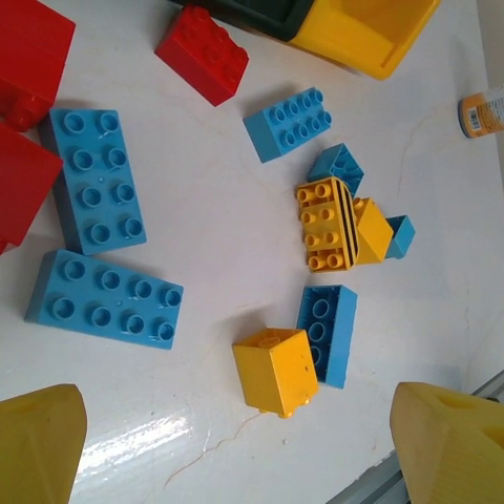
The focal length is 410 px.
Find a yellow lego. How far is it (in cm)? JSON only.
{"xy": [275, 364], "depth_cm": 22.3}
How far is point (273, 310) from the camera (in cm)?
27.0
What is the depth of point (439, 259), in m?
0.438
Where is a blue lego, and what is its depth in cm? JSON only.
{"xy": [84, 294], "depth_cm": 17.2}
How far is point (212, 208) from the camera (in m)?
0.246
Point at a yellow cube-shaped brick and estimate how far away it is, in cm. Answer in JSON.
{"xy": [375, 233], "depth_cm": 30.1}
